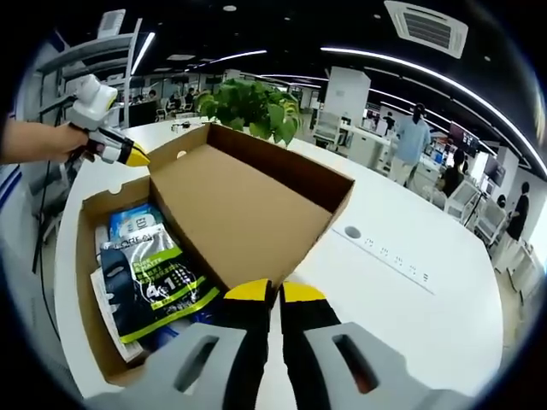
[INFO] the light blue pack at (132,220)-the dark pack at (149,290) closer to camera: the dark pack
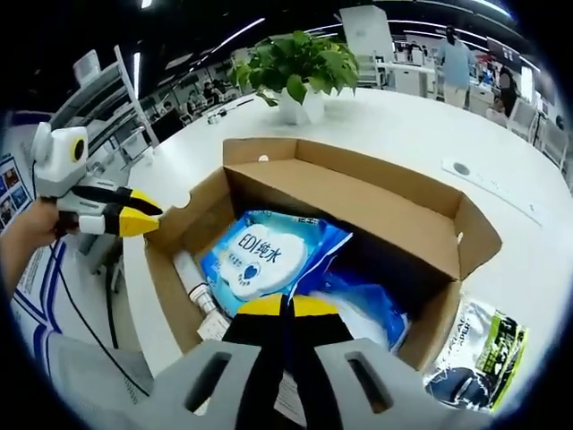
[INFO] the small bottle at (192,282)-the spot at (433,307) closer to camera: the spot at (433,307)
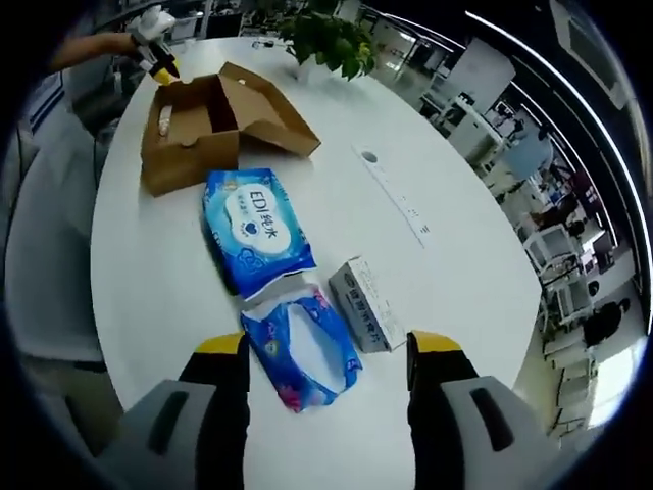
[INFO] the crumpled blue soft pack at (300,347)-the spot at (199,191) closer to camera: the crumpled blue soft pack at (300,347)
